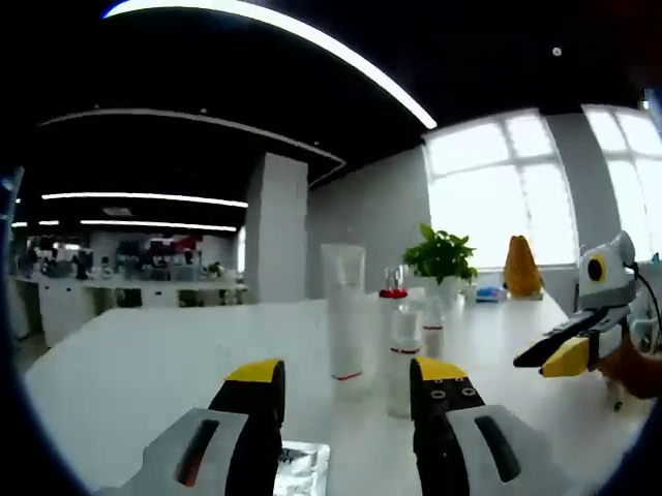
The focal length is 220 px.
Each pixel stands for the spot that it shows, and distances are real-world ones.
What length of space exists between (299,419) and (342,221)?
3.36 metres

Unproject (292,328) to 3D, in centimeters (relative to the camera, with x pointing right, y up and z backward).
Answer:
(-13.8, -18.5, -57.8)

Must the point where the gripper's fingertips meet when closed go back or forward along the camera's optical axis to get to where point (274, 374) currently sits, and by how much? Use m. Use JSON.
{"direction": "back", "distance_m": 0.036}

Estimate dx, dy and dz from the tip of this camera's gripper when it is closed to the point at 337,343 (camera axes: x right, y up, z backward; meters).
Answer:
(-0.003, -0.044, -0.117)

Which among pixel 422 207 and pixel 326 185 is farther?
pixel 326 185

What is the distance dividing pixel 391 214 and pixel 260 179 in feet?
6.19

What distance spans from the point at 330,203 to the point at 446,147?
6.892 feet

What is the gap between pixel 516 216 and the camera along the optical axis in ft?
5.69

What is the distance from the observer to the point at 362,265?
0.27 m

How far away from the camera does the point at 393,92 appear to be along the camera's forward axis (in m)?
1.60

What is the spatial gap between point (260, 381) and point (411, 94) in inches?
96.30

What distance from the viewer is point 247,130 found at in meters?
2.19

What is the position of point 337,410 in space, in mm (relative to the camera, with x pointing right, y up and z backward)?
(-5, -169, -207)

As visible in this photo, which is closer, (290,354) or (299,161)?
(290,354)

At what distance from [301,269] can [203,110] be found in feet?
8.19

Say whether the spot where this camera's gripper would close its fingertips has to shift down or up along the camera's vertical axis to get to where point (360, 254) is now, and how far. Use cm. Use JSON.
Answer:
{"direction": "up", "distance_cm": 5.8}

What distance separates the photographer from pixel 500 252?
1.89 metres

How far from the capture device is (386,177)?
289.1cm

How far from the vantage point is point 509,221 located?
5.896ft

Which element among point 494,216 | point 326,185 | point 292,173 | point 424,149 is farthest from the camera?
point 326,185

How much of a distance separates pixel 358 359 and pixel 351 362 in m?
0.01

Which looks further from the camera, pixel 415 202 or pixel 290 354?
pixel 415 202

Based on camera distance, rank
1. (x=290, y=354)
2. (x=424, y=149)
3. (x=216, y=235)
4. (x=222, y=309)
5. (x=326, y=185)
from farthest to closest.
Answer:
(x=216, y=235)
(x=326, y=185)
(x=424, y=149)
(x=222, y=309)
(x=290, y=354)

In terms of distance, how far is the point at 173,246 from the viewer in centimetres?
370.3

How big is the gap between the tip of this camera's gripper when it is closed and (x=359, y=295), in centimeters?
13.4

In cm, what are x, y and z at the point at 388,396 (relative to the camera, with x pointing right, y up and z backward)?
(4.9, -14.2, -19.6)

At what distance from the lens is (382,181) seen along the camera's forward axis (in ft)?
9.64
